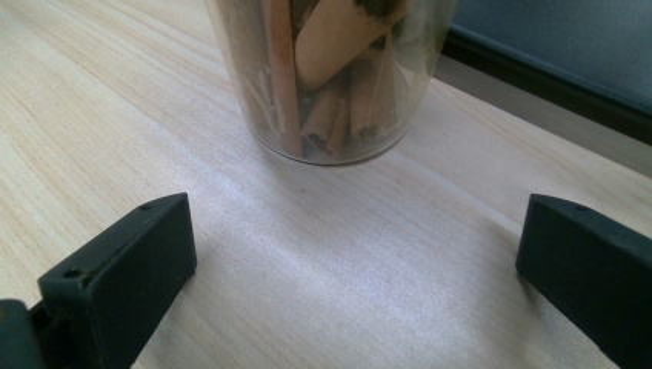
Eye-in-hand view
The camera sees the cinnamon jar at <331, 77> at a depth of 8.0 cm.
The depth of the spot at <86, 186> is 10.8 cm.
The distance between the lens and the spot at <36, 168> is 11.1 cm.
The distance from the camera to the spot at <537, 260> is 7.8 cm.
The spot at <352, 131> has a depth from the camera of 9.7 cm.
Taking depth into account, the cinnamon jar at <331, 77> and the spot at <291, 85> are 1.1 cm apart.
